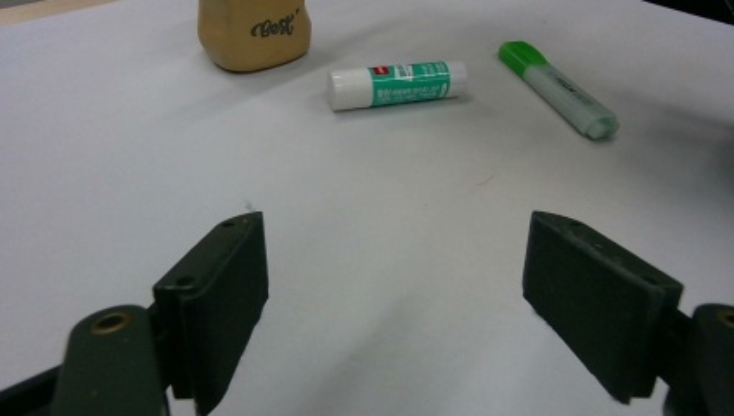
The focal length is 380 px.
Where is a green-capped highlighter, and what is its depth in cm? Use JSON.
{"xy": [558, 89], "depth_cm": 27.4}
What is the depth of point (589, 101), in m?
0.261
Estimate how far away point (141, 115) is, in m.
0.243
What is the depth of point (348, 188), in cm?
21.3
